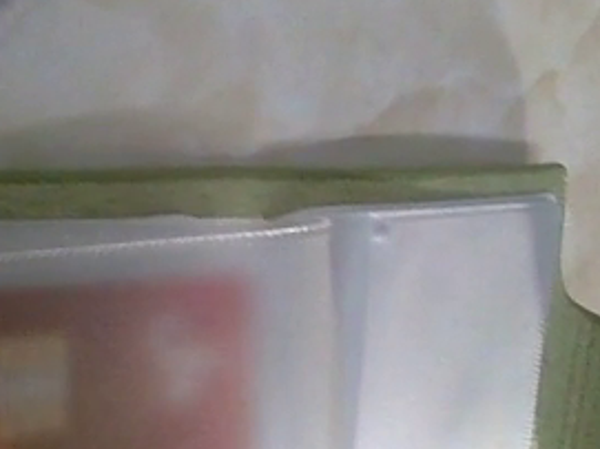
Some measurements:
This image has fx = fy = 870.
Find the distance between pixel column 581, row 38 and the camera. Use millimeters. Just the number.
178
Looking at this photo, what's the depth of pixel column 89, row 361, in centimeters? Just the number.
8.4
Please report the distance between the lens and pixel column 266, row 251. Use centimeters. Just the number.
10.2
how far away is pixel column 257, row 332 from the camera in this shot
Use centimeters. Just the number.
10.1
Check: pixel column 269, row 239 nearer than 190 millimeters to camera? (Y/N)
Y
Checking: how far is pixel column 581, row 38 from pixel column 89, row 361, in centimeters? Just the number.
12.8
